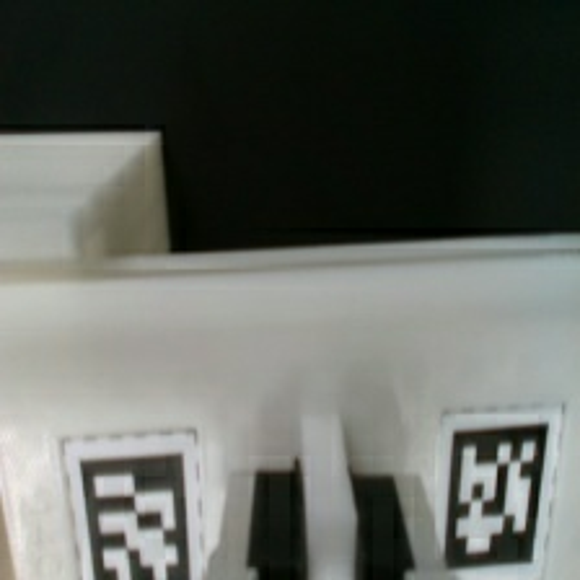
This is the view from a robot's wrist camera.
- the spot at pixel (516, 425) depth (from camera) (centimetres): 11.8
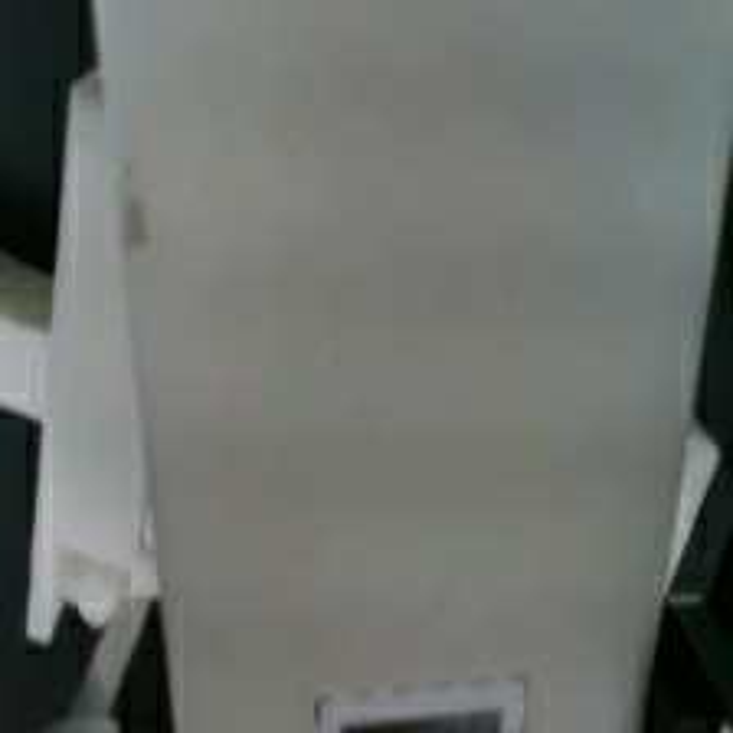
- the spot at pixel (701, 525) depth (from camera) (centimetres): 27.8
